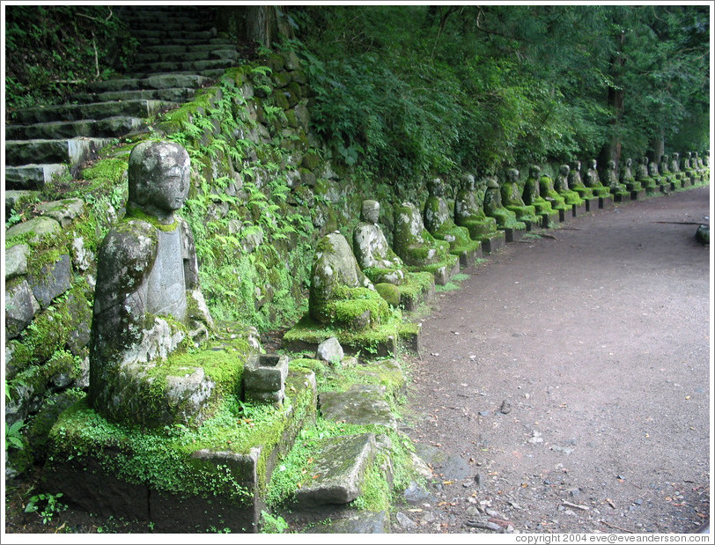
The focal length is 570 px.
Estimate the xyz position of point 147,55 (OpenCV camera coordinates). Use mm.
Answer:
(-3289, -3392, 8883)

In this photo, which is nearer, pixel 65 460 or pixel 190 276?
pixel 65 460

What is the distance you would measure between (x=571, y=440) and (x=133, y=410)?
3.19 metres

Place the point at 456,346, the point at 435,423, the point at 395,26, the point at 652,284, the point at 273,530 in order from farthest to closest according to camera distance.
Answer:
1. the point at 395,26
2. the point at 652,284
3. the point at 456,346
4. the point at 435,423
5. the point at 273,530

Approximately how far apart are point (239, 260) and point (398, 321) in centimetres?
195

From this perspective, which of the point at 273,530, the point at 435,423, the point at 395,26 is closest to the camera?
the point at 273,530

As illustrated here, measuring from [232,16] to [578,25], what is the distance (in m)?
6.81

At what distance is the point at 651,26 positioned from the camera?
18.9 m

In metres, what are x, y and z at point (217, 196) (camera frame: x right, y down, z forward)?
(-1.56, -0.84, 6.29)

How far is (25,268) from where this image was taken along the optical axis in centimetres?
378

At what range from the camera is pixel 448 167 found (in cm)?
1227

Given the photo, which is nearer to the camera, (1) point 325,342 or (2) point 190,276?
(2) point 190,276

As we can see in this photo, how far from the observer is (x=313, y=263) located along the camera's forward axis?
5.77 metres

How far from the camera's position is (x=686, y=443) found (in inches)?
166

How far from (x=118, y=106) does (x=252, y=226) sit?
204 centimetres

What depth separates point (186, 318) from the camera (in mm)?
3584

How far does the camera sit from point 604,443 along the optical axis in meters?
4.30

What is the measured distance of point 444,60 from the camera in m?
12.0

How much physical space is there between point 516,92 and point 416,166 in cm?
289

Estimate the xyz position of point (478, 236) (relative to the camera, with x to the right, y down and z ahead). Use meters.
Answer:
(2.42, -0.72, 11.34)

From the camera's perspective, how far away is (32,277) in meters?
3.81

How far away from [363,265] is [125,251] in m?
4.69

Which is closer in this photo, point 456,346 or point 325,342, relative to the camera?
point 325,342
